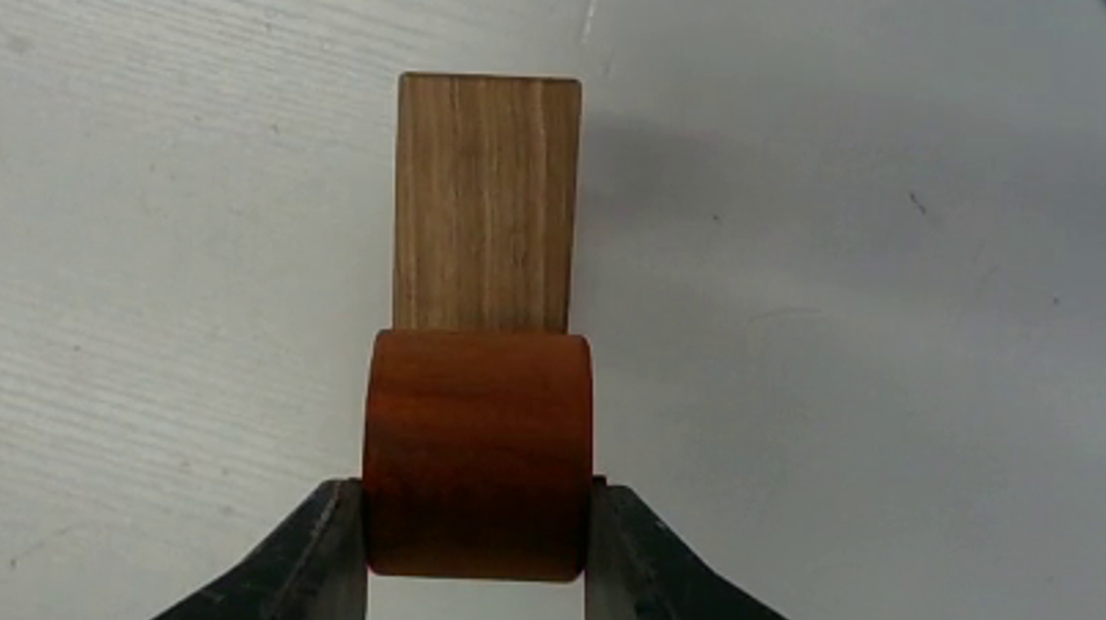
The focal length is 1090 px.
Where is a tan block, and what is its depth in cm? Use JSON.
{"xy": [487, 193], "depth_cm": 17.9}
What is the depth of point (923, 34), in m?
0.272
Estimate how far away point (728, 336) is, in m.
0.290
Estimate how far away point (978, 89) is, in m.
0.275
